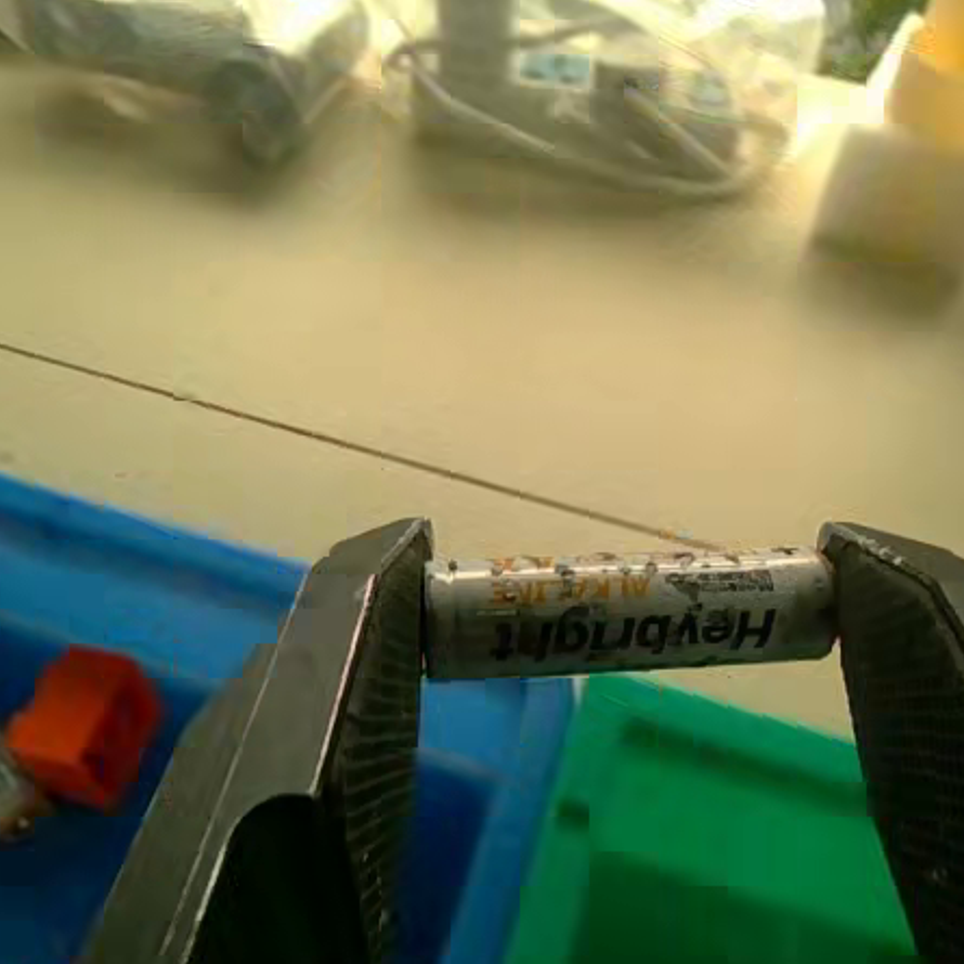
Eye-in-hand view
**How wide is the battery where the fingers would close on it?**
Approximately 0.5 in

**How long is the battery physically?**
Approximately 1.8 in

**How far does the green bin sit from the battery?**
Approximately 4.7 in

